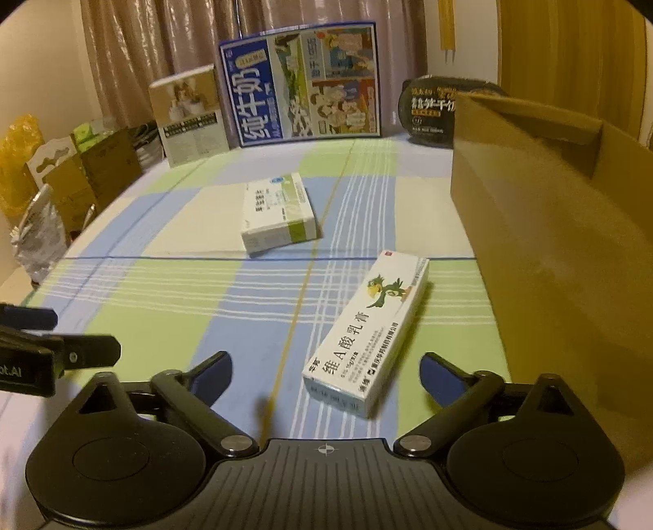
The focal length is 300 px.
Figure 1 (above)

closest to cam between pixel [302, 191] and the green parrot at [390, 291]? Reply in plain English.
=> Comparing pixel [302, 191] and the green parrot at [390, 291], the smaller distance from the camera belongs to the green parrot at [390, 291].
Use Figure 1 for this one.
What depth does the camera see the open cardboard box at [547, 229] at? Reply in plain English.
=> In camera coordinates, the open cardboard box at [547, 229] has a depth of 12.0 centimeters.
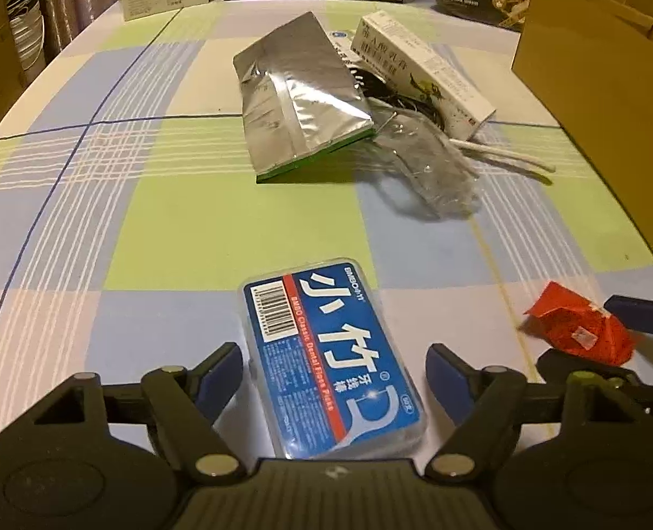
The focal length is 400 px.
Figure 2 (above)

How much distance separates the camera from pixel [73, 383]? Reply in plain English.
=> The depth of pixel [73, 383] is 8.3 centimeters.
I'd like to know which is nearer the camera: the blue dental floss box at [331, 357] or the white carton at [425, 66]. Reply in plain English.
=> Comparing how far the blue dental floss box at [331, 357] and the white carton at [425, 66] are from the camera, the nearer is the blue dental floss box.
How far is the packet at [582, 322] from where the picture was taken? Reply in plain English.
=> The distance from the camera to the packet at [582, 322] is 16.7 centimeters.
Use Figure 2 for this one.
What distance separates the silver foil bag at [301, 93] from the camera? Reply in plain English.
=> The z-distance from the camera to the silver foil bag at [301, 93] is 24.6 centimeters.
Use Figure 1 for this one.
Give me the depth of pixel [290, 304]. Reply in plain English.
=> From the lens, pixel [290, 304] is about 24.1 centimeters away.
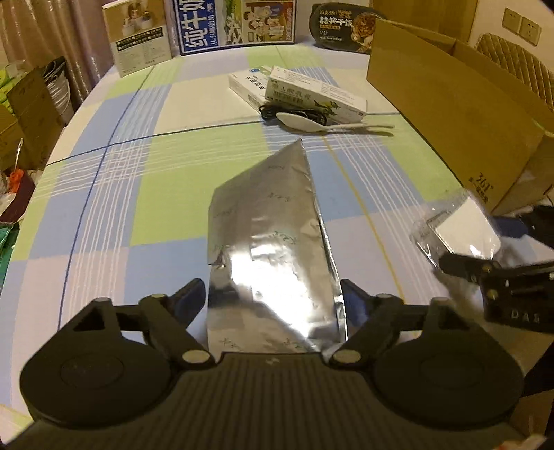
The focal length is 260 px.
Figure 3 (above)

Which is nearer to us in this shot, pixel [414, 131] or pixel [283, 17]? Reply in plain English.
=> Of pixel [283, 17] and pixel [414, 131], the one nearer the lens is pixel [414, 131].
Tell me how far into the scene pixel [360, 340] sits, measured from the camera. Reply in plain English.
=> The depth at pixel [360, 340] is 6.8 centimeters.
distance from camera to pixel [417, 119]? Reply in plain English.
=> In this image, the depth of pixel [417, 119] is roughly 31.3 centimeters.
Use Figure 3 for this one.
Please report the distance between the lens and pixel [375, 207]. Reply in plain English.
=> Pixel [375, 207] has a depth from the camera of 23.4 centimeters.
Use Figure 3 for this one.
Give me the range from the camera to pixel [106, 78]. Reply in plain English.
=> The image puts pixel [106, 78] at a depth of 46.1 centimeters.
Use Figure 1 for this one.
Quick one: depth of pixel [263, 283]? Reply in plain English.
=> Along the camera's viewing axis, pixel [263, 283] is 26.2 centimeters out.
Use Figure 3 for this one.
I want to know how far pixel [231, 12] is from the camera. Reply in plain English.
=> Along the camera's viewing axis, pixel [231, 12] is 43.7 centimeters out.
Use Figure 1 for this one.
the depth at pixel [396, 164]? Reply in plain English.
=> In camera coordinates, pixel [396, 164] has a depth of 42.1 centimeters.
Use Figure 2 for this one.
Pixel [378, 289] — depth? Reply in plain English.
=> Relative to the camera, pixel [378, 289] sits at a depth of 20.6 centimeters.
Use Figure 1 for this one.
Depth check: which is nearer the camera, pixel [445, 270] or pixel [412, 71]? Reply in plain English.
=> Of pixel [445, 270] and pixel [412, 71], the lower depth value goes to pixel [445, 270].
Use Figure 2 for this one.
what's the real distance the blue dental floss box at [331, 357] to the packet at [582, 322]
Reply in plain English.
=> The 3D distance between the blue dental floss box at [331, 357] and the packet at [582, 322] comes to 12.7 centimeters.
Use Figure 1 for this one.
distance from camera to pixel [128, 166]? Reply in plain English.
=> The depth of pixel [128, 166] is 107.5 centimeters.
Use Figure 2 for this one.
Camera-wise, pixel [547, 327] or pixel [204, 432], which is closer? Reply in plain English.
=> Of pixel [547, 327] and pixel [204, 432], the shallower in depth is pixel [204, 432].
